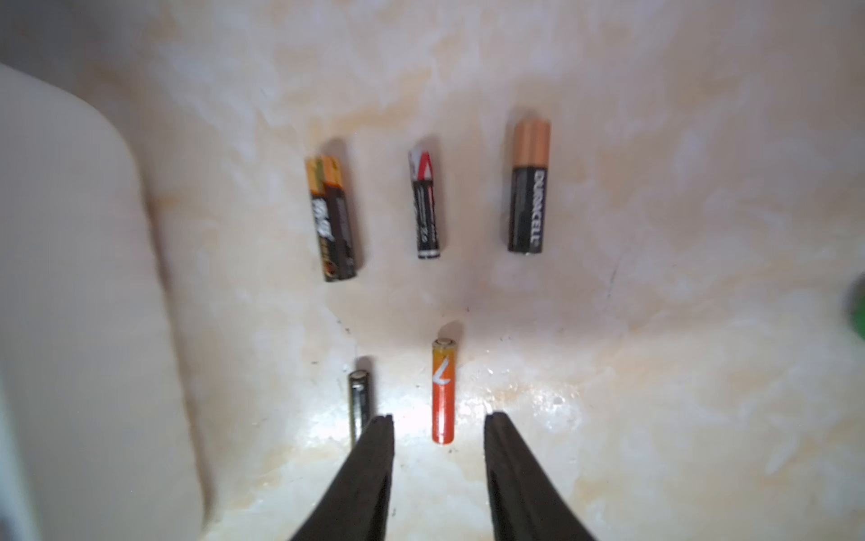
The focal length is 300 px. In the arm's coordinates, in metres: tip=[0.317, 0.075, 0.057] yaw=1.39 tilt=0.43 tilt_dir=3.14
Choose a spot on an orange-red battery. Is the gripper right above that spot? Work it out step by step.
Orange-red battery: at (442, 394)
Going straight down, the gripper lands at: (444, 385)
Offset right in the image ≈ -0.001 m
Offset up in the image ≈ -0.004 m
Image right, in the arm's axes = (cos(yaw), sin(yaw)) = (cos(1.39), sin(1.39)) = (0.180, 0.984)
Image up, in the arm's axes = (-sin(yaw), cos(yaw)) = (-0.984, 0.180)
Move = offset right × image right + offset up × image up = -0.001 × (0.180, 0.984) + (-0.004) × (-0.984, 0.180) = (0.004, -0.002) m
Target = tip + move = (0.317, 0.075) + (0.004, -0.002) = (0.321, 0.073) m
Length of the move = √(0.004² + (-0.002)²) = 0.004 m
Lined up (within 0.02 m)? 0.004 < 0.02, so yes
